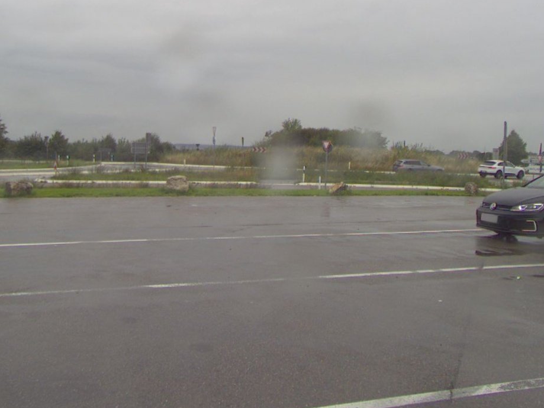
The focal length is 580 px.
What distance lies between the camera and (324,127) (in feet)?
252

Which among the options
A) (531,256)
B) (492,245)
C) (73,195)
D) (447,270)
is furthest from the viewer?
(73,195)

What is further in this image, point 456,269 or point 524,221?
point 524,221

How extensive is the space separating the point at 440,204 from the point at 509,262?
9.63 m

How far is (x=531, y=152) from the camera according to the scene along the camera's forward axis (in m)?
51.5

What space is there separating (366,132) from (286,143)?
12105 millimetres

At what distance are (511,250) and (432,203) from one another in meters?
8.26

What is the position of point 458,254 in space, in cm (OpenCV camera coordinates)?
(280, 71, 946)

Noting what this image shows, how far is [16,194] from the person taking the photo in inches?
662

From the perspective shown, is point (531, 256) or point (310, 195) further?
point (310, 195)

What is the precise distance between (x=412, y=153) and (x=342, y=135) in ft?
38.7

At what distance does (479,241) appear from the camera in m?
10.8

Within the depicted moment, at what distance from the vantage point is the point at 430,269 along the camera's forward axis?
27.0ft

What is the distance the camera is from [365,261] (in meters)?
8.59

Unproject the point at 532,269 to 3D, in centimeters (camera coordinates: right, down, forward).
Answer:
(343, 80, 845)

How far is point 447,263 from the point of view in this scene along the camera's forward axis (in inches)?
341

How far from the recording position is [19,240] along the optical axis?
9.36m

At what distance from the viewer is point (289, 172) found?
152 feet

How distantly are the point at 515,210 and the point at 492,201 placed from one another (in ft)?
1.62

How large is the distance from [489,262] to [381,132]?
2829 inches

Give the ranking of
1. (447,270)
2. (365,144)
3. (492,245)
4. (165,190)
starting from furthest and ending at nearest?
(365,144)
(165,190)
(492,245)
(447,270)

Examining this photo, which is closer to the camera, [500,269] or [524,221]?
[500,269]

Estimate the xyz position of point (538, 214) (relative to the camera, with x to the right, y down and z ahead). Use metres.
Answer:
(4.79, 0.14, 11.43)
